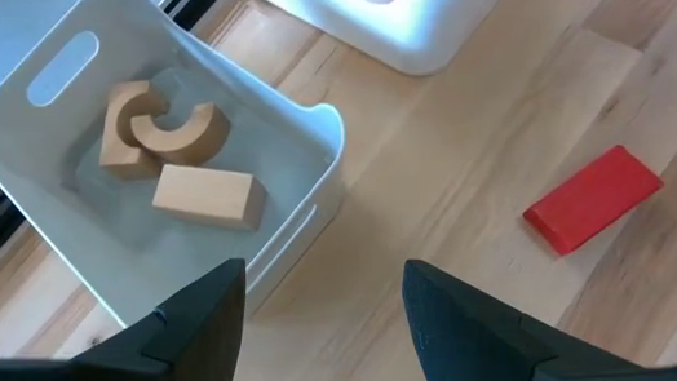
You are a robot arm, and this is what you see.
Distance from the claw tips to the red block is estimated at 19 cm.
